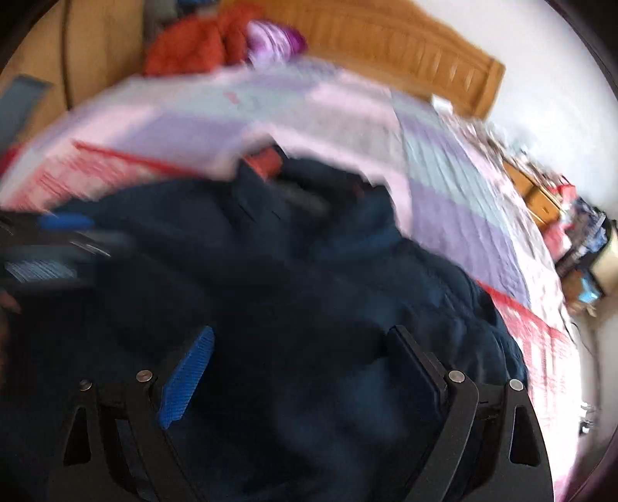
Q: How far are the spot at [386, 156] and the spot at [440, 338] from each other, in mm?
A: 415 mm.
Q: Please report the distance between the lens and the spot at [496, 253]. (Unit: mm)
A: 348 mm.
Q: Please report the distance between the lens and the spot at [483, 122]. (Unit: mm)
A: 1072 mm.
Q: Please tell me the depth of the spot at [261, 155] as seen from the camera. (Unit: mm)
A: 270 mm.
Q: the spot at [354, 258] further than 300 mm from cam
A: No.
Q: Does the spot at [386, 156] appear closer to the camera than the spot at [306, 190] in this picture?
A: No.
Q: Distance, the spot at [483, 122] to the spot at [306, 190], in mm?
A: 1712 mm.
